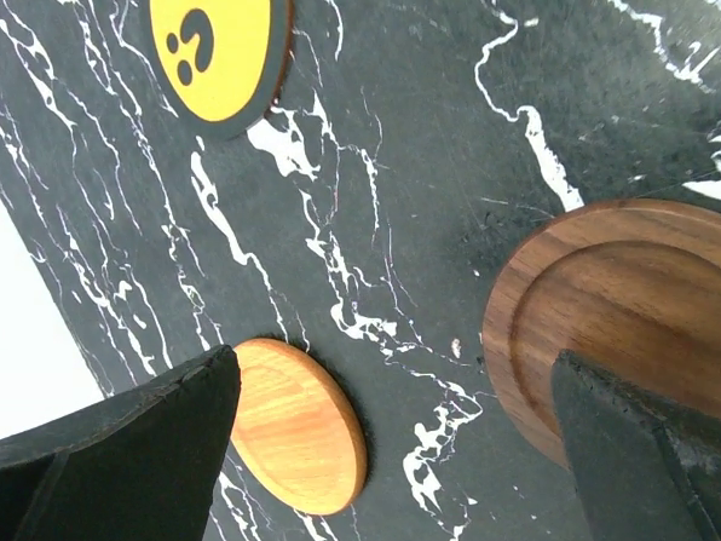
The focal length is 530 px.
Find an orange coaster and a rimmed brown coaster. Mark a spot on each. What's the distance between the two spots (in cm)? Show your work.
Orange coaster: at (295, 436), depth ≈ 24.1 cm
Rimmed brown coaster: at (644, 285), depth ≈ 13.6 cm
Gap in the image plane ≈ 13.1 cm
Depth gap = 24.1 − 13.6 = 10.5 cm
Total distance = √(gap in the image plane² + depth gap²) = √(13.1² + 10.5²) = 16.8 cm
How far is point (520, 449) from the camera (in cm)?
18.1
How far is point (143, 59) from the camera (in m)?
0.22
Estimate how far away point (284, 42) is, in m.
0.18
